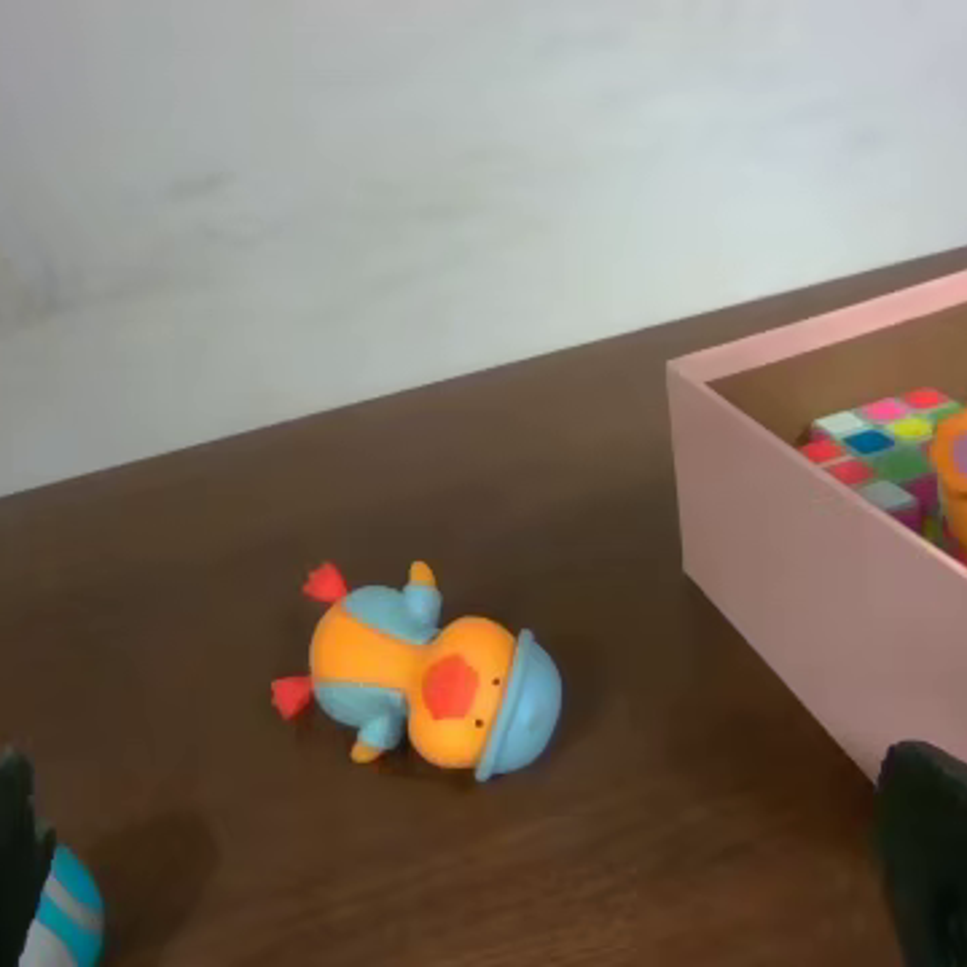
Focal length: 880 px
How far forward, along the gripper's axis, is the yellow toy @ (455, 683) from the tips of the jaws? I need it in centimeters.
Approx. 16.2 cm.
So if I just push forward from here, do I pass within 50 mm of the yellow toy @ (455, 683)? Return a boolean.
False
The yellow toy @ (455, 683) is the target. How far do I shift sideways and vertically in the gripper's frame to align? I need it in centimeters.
Left by 0.4 cm and down by 11.5 cm.
